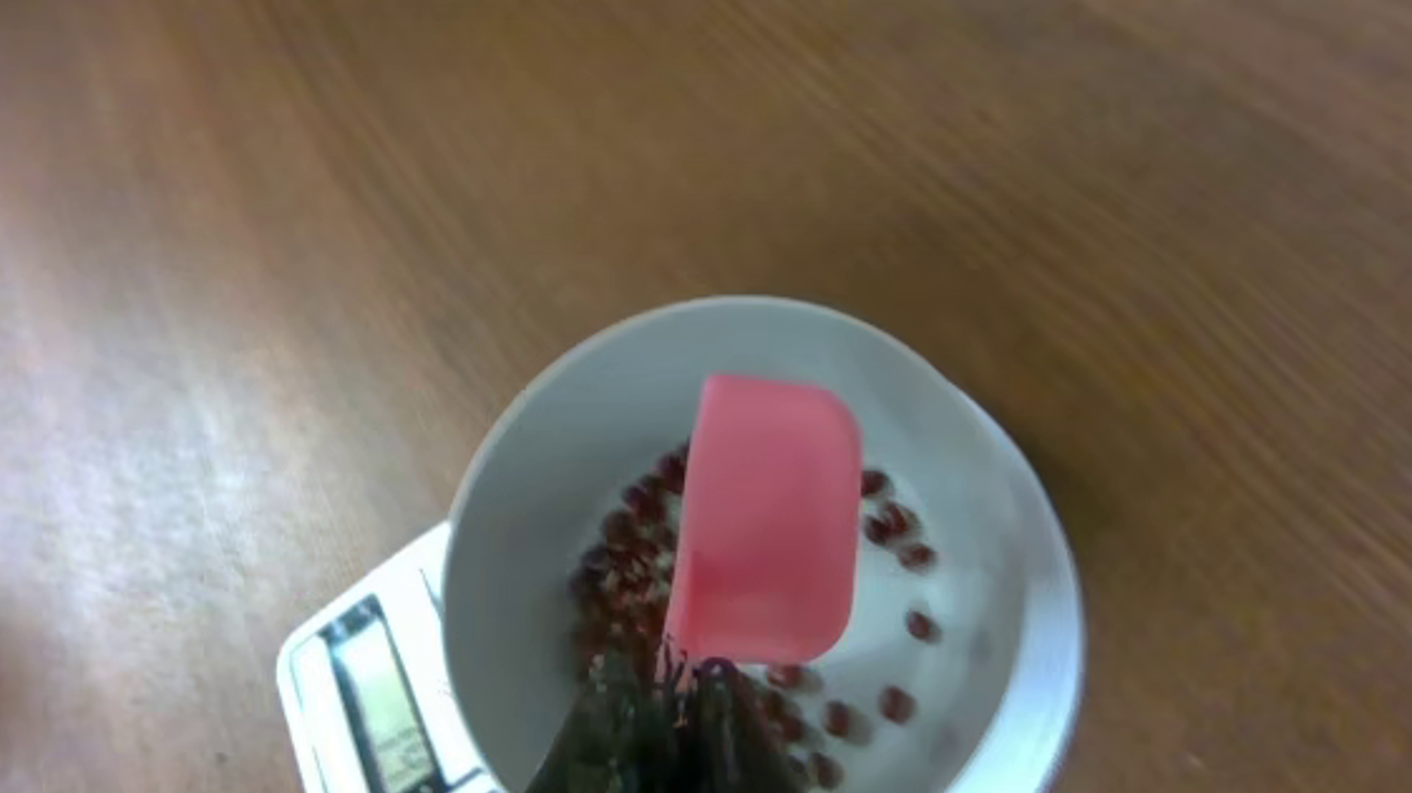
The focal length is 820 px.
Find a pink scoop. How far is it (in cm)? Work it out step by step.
Pixel: (763, 592)
Opposite edges: (752, 661), (790, 385)
Apparent size = sqrt((790 - 752)^2 + (661 - 385)^2) = 279 px
Physical size ≈ 3.8 cm
Depth = focal length * physical size / apparent size = 820 * 3.8 / 279 = 11.2 cm
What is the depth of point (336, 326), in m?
0.339
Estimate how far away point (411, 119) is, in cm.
38.4
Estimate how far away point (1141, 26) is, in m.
0.298
